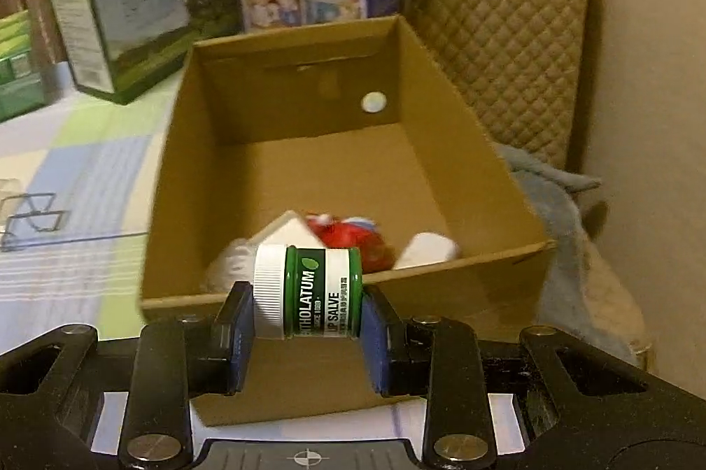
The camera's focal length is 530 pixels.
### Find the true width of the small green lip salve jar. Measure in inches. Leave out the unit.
1.1

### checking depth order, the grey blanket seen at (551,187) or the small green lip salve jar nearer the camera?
small green lip salve jar

